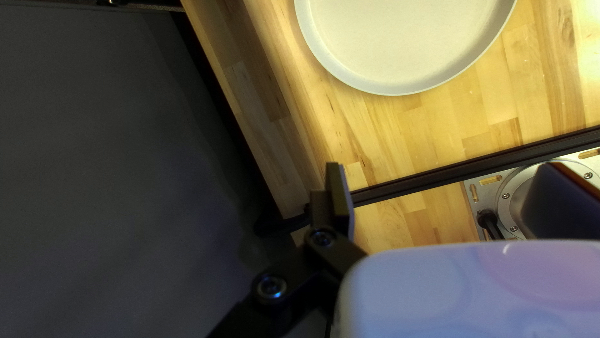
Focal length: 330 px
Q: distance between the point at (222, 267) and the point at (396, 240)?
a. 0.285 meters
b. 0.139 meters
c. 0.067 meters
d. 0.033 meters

a

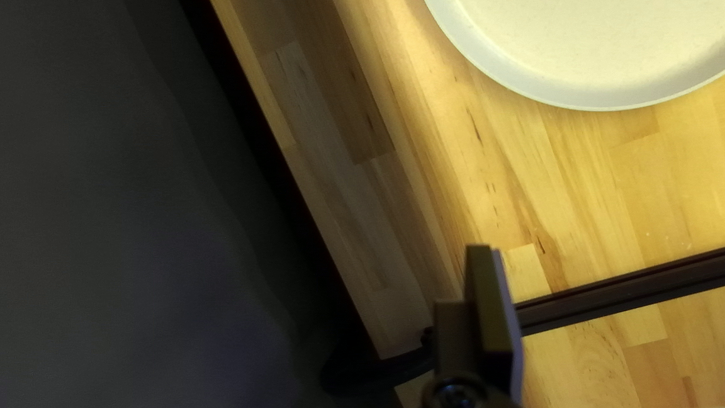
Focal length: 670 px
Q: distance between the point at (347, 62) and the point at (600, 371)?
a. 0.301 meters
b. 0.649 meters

a

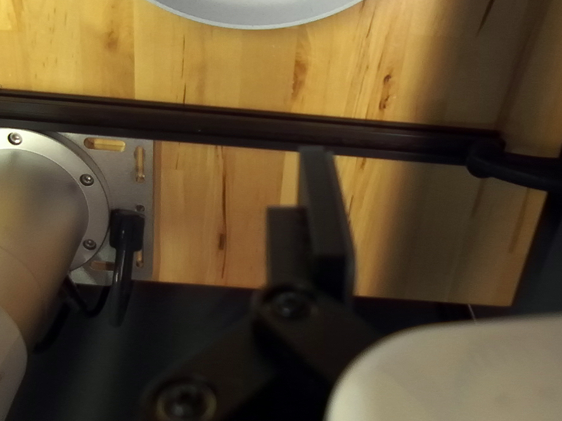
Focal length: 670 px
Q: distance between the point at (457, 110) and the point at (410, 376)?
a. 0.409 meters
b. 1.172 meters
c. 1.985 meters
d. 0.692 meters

a

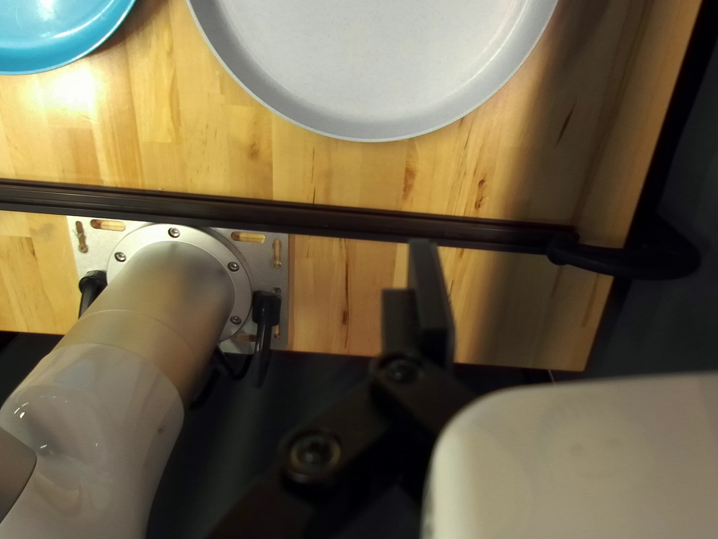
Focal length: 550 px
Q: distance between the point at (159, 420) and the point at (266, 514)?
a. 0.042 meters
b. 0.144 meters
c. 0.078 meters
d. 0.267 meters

d

